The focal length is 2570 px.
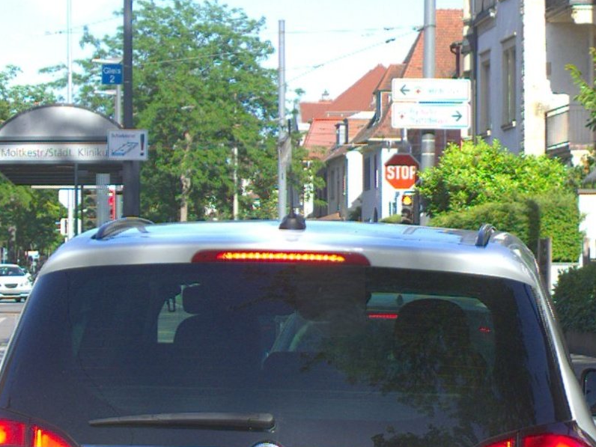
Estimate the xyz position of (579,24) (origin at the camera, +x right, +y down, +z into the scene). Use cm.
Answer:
(734, -515, 6719)

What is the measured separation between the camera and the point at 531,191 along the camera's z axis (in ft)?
187

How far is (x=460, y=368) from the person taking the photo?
6.26m

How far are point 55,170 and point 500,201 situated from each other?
23848mm

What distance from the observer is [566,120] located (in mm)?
67104

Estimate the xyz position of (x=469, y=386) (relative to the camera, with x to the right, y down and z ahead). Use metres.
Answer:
(0.42, 0.39, 6.23)

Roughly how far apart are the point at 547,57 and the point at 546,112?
1.44 meters

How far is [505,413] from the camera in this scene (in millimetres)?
6174

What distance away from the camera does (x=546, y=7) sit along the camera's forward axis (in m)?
67.4

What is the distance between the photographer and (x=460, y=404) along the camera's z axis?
626 centimetres

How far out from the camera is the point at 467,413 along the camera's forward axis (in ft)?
20.3

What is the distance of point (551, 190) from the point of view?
48.4 meters

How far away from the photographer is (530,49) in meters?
70.4

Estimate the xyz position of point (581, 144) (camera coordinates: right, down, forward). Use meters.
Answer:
(7.39, -2.04, 67.17)
